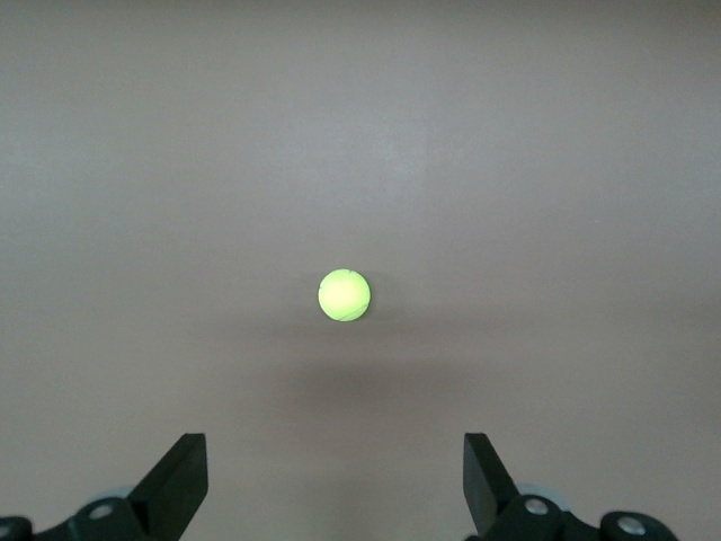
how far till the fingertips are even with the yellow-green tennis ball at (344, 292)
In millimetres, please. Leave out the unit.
371
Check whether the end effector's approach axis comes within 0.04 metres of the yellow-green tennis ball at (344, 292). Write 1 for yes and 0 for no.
1
